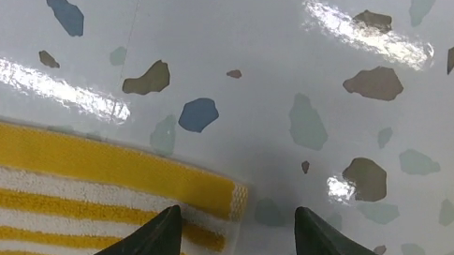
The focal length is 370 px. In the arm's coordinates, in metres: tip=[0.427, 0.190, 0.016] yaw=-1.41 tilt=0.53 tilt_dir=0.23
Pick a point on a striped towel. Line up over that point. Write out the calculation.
Striped towel: pixel (30, 201)
Where the gripper would land: (237, 210)
Error right in the picture ≈ -0.084 m
Error up in the picture ≈ 0.006 m
Picture right, in the arm's axes = (cos(yaw), sin(yaw)) = (cos(-1.41), sin(-1.41)) = (0.160, -0.987)
Picture up, in the arm's axes = (-sin(yaw), cos(yaw)) = (0.987, 0.160)
Move = error right × picture right + error up × picture up = -0.084 × (0.160, -0.987) + 0.006 × (0.987, 0.160) = (-0.008, 0.084) m
Goal = tip + move = (0.427, 0.190) + (-0.008, 0.084) = (0.419, 0.274) m
Distance to move = √((-0.008)² + 0.084²) = 0.084 m
Lined up before moving (within 0.02 m)? 0.084 ≥ 0.02, so no
